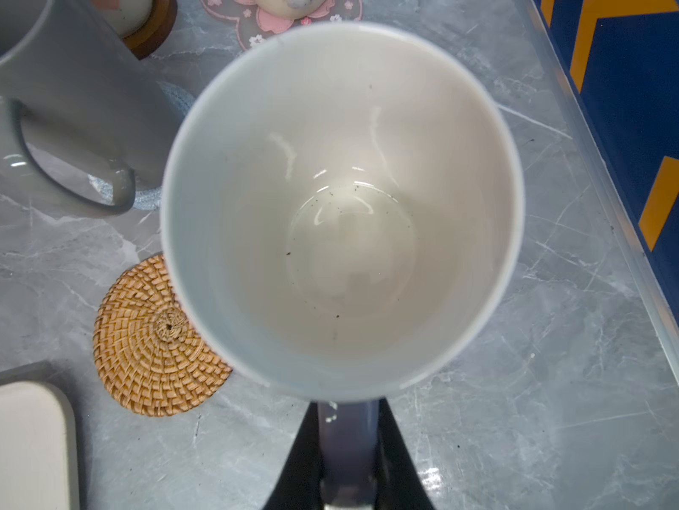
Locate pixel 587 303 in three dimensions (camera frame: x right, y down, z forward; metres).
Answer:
(0.188, 0.034, 0.212)

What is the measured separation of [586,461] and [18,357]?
40.8 centimetres

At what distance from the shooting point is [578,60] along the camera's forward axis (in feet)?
0.938

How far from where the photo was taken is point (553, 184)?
229 millimetres

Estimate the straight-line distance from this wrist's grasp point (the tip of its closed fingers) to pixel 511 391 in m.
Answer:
0.167

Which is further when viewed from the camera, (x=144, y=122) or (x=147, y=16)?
(x=147, y=16)

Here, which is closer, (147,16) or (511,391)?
(511,391)

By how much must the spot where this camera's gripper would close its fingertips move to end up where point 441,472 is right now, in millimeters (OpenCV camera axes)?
(68, 90, 100)

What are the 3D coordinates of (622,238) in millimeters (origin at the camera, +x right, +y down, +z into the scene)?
(228, -13, 222)

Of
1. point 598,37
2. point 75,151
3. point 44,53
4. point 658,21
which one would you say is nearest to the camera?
point 44,53

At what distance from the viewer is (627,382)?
20.2 cm

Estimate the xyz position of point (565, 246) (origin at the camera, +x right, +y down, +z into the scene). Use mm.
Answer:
(179, -7, 220)

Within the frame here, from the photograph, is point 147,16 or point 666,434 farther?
point 147,16

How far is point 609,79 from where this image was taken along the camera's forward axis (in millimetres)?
261

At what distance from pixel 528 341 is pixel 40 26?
1.044 ft

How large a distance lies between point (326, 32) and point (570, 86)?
0.366 metres

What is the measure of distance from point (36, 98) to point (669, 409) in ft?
1.364

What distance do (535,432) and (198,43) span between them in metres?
0.405

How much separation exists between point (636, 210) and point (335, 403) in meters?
0.358

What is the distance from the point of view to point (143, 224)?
0.234 m

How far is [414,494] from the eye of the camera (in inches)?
2.21

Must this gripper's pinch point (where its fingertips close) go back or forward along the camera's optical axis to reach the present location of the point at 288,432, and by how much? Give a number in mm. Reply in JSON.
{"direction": "forward", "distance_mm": 108}

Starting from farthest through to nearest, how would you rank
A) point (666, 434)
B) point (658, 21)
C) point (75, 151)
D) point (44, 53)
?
point (658, 21) → point (666, 434) → point (75, 151) → point (44, 53)

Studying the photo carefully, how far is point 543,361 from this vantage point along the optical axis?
0.675 ft

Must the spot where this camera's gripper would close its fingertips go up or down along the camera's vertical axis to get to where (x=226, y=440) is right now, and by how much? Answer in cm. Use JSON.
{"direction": "down", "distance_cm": 7.2}

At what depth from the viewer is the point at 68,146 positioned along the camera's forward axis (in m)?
0.168

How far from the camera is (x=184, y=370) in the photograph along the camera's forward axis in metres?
0.208
